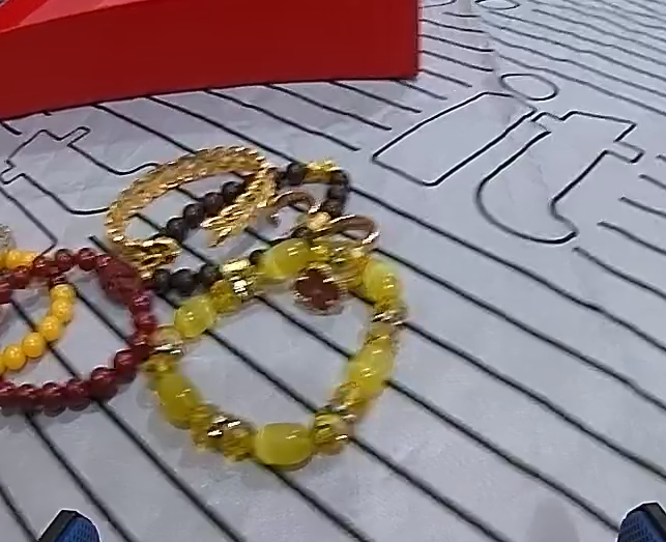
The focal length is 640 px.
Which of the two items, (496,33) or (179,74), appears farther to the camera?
(496,33)

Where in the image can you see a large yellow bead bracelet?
[277, 359]

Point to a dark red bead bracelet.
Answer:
[67,333]

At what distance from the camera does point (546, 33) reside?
31.9 centimetres

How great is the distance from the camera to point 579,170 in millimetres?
223

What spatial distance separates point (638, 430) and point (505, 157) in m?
0.122

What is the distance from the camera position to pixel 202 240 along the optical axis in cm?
21.1

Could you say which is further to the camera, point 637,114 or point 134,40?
point 134,40

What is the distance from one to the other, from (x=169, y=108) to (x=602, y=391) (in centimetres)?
22.1

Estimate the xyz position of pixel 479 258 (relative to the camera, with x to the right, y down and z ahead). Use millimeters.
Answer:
(44, -4, 192)

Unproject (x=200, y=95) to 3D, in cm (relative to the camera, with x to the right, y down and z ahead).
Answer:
(-6.2, -8.2, 28.9)

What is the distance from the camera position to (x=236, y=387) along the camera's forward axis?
0.165m

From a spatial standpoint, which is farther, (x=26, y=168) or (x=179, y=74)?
(x=179, y=74)

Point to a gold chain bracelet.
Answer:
(192,208)

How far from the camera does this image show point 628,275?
180 mm

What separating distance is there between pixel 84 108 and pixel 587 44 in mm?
261

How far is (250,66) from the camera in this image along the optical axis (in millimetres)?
283

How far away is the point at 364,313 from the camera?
18.0cm

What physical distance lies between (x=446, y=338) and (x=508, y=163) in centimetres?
8.8

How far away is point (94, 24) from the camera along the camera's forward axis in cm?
26.7
